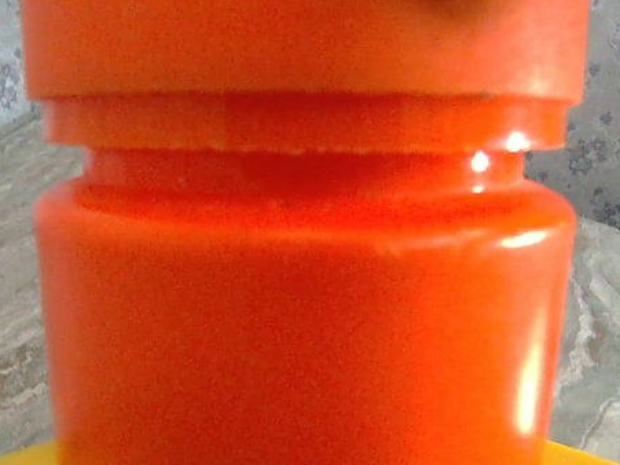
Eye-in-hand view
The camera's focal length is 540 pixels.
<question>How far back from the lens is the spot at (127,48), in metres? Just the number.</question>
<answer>0.043</answer>
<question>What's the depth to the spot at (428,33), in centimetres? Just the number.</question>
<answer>4.2</answer>
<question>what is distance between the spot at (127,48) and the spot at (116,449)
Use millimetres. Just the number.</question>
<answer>36</answer>
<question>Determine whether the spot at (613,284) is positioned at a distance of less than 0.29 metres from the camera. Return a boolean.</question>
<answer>False</answer>
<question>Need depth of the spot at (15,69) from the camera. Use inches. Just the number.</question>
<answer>22.8</answer>
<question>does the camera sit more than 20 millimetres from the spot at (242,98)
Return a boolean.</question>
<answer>True</answer>
